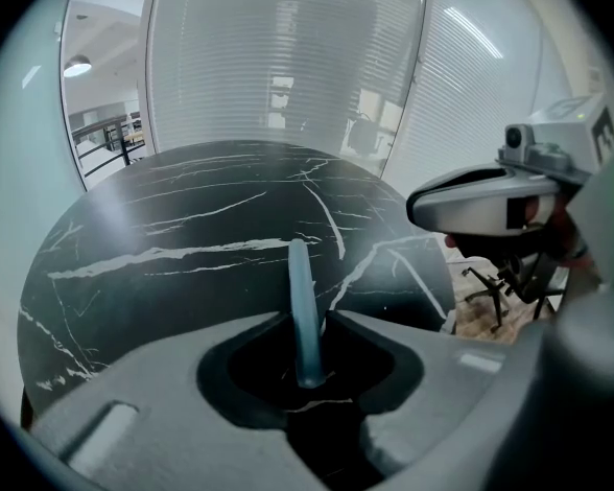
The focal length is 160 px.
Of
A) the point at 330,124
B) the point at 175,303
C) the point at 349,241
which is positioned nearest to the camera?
the point at 175,303

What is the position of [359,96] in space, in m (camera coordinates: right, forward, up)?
(0.202, 0.447, 0.575)

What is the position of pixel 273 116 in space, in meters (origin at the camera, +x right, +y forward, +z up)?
(-0.135, 0.499, 0.501)

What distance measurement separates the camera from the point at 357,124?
525 millimetres

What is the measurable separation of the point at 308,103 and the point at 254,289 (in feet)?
2.20

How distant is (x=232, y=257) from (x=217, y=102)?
690mm

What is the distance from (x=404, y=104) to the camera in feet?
1.47

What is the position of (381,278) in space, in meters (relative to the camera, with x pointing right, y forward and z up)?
(0.078, 0.154, -0.035)

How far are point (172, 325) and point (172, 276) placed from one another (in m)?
0.05

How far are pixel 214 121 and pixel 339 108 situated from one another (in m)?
0.51

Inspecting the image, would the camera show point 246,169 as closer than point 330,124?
Yes

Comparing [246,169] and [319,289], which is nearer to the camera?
[319,289]

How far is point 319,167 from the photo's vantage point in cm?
37.6

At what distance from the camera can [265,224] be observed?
191 millimetres

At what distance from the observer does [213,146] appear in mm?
430

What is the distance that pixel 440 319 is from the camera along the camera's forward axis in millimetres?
123

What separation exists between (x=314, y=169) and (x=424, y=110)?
648 millimetres

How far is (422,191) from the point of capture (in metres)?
0.10

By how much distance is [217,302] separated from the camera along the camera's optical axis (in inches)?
4.57

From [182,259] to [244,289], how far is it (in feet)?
0.25

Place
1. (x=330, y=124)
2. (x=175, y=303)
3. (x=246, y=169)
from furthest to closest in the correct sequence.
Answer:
(x=330, y=124) → (x=246, y=169) → (x=175, y=303)

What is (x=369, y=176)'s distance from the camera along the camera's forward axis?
392 millimetres

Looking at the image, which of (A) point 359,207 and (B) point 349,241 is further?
(A) point 359,207
